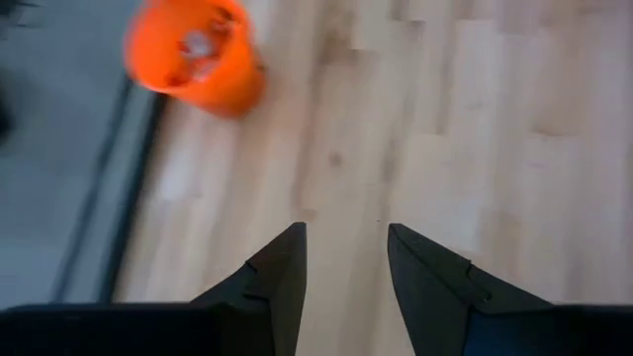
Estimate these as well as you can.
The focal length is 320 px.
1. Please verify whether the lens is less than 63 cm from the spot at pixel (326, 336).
yes
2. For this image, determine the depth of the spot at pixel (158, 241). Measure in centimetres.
Around 44.4 cm.
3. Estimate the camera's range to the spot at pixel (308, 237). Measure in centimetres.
Estimated at 39.3 cm.
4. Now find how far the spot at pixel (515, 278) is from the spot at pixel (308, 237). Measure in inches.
I get 9.0 in.
